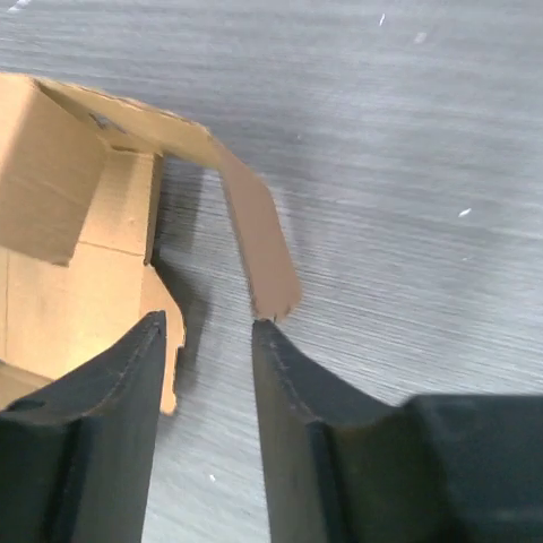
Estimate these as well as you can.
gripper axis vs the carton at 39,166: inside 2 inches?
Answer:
no
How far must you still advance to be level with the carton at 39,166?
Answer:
about 4.7 centimetres
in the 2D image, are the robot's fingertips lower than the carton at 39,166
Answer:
yes
